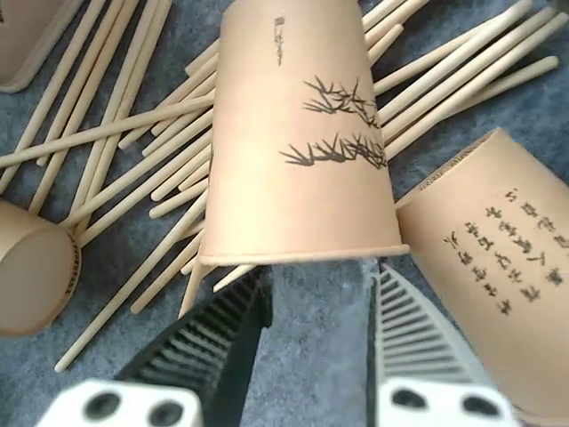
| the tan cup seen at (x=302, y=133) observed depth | 12 cm |
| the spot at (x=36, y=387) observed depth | 25 cm |
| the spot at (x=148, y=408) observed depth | 7 cm |
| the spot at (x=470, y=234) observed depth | 13 cm |
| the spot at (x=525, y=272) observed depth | 13 cm |
